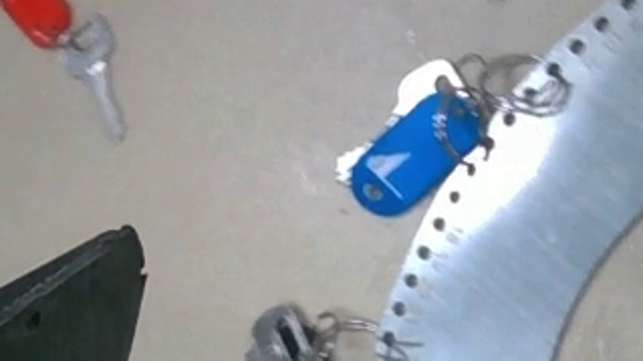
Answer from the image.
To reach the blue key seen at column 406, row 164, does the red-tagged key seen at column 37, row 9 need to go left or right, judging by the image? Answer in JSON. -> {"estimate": "right"}
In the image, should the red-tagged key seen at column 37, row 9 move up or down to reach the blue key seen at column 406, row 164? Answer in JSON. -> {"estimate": "down"}
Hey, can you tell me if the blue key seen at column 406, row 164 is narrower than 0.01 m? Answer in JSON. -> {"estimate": false}
